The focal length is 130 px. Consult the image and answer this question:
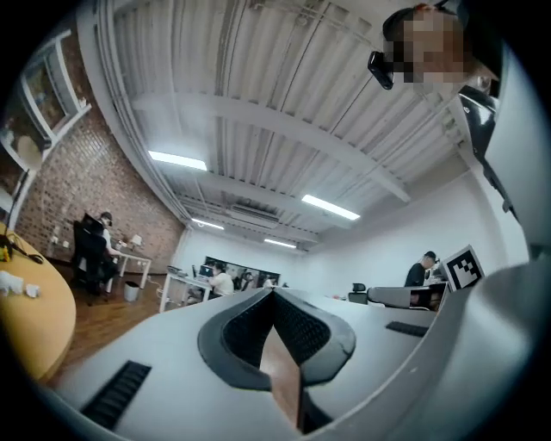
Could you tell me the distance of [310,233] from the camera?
4663mm

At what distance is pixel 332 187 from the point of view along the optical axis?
245.3 centimetres

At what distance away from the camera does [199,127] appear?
5.615ft

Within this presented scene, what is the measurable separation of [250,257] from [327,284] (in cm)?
287.9

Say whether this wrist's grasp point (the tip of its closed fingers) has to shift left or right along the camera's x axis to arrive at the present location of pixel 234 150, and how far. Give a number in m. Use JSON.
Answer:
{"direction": "left", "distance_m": 0.688}

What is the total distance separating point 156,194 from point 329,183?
436.0 centimetres

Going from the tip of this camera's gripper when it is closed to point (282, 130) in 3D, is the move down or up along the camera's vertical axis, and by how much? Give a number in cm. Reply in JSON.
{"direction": "up", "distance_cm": 112.0}

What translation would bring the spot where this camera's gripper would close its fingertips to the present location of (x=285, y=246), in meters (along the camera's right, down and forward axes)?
(0.475, 1.005, 5.081)

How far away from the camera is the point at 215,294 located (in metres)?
1.874

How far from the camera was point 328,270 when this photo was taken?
3715 mm

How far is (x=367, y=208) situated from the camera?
2803 millimetres

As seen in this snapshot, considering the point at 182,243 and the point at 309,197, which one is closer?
the point at 309,197

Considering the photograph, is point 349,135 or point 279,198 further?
point 279,198

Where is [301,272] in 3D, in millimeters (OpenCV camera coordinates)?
(1136, 2089, 4972)

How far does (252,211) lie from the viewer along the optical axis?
3.570 meters

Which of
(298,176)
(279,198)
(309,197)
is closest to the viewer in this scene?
(309,197)

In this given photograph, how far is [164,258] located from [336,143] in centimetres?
588.5

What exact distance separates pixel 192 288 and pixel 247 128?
3443mm

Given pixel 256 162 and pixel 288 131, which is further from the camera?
pixel 256 162

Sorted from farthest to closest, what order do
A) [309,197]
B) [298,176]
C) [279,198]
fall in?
1. [279,198]
2. [298,176]
3. [309,197]

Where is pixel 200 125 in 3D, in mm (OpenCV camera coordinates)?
(-1182, -1542, 1671)

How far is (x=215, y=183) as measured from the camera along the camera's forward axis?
8.814 ft

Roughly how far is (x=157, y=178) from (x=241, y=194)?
2128 millimetres

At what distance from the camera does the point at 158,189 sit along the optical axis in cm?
292.3

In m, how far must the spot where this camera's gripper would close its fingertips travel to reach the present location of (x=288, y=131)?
1.705

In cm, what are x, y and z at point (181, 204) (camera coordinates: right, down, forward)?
(-292.7, -51.1, 364.3)

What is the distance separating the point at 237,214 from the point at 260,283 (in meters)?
2.889
